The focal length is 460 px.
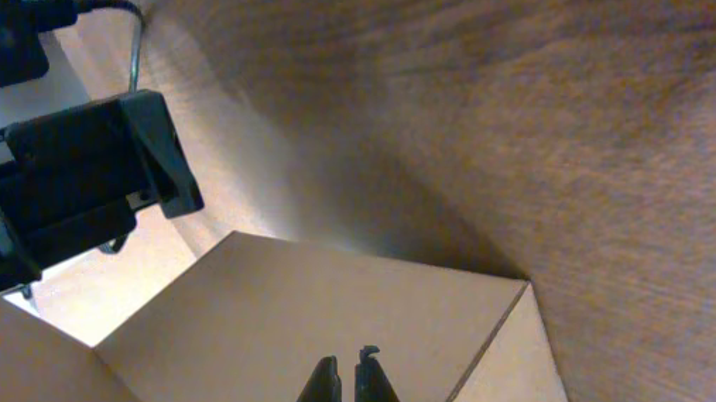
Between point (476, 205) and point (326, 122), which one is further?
point (326, 122)

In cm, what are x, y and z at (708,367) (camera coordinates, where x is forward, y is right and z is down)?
(11.0, 8.4, 4.0)

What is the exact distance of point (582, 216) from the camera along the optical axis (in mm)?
112

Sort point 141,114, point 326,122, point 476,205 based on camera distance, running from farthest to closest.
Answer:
point 141,114
point 326,122
point 476,205

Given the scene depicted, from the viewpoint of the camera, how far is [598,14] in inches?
3.26

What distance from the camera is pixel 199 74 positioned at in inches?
10.49

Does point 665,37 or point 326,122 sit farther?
point 326,122

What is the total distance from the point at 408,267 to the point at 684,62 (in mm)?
113

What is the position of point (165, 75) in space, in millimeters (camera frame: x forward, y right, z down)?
(324, -136, -89)

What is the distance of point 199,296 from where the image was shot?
0.709ft

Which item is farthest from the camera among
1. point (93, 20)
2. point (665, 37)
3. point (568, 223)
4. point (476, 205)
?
point (93, 20)

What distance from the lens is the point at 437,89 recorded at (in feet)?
0.412

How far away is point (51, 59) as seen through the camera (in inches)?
8.80

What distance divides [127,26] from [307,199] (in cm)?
19.2

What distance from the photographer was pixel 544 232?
0.126 meters

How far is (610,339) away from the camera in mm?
131

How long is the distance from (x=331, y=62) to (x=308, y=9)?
1.8cm

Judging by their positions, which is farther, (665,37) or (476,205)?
(476,205)

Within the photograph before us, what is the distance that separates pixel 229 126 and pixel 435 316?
0.189m

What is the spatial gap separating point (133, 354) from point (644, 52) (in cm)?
20.4

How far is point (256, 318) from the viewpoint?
0.180 metres

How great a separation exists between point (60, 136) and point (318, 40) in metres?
0.136

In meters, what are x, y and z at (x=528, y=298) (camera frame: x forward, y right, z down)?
(0.143, 0.053, 0.031)
